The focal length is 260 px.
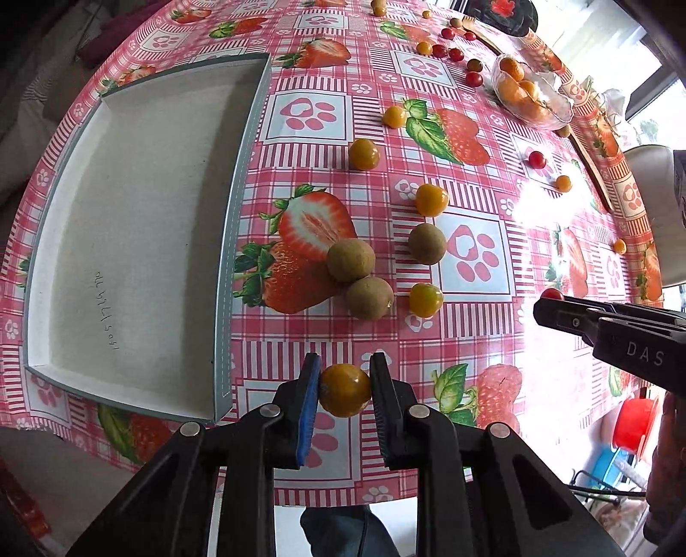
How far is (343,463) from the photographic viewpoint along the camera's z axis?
0.142 meters

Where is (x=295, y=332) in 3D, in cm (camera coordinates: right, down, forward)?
(-3.0, 2.4, 15.5)

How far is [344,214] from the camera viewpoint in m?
0.172

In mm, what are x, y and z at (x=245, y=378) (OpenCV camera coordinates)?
(-61, 52, 146)

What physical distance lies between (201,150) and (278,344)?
0.532 feet

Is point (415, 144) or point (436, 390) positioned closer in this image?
point (436, 390)

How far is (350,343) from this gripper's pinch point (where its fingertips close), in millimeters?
28

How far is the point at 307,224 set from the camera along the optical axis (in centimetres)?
16.8

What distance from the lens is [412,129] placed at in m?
0.193

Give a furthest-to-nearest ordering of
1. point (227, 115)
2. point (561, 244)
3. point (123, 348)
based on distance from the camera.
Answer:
point (561, 244)
point (227, 115)
point (123, 348)

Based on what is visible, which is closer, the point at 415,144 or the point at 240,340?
the point at 240,340

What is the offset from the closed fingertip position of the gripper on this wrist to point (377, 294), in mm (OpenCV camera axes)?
(17, -33, 11)

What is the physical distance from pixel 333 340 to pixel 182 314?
0.098 meters

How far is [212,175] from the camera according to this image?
0.162 m

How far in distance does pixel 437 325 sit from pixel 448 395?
0.158ft

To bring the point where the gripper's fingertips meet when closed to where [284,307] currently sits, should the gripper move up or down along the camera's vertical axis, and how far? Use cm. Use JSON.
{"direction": "up", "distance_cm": 2.5}

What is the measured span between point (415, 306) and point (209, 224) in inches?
5.61

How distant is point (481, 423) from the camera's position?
0.513ft

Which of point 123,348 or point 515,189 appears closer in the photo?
point 123,348

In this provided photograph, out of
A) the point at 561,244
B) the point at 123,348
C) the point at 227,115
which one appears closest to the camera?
the point at 123,348

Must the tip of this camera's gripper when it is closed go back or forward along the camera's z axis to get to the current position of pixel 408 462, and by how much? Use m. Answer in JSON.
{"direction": "back", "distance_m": 0.064}

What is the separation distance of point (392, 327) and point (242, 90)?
0.812 ft

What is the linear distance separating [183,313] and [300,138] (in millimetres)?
153

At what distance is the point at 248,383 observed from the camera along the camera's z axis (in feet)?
0.480

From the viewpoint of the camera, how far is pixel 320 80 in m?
0.194

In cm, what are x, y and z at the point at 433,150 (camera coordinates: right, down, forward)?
(7.4, -11.9, 19.1)

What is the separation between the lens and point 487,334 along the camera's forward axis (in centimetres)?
16.9
